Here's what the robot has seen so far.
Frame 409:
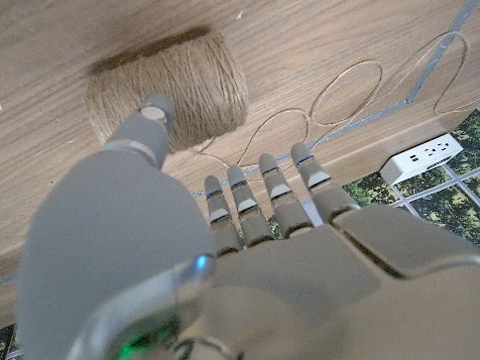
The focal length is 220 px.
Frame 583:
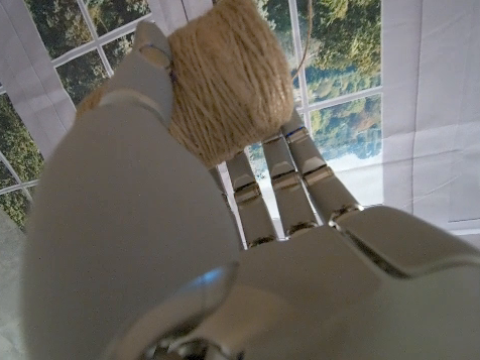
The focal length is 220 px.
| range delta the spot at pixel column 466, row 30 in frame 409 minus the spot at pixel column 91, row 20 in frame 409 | 148 millimetres |
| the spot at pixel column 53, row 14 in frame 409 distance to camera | 134 millimetres |
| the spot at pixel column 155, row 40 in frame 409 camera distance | 168 millimetres |
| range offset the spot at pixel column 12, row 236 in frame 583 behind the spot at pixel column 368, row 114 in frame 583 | 275 millimetres |
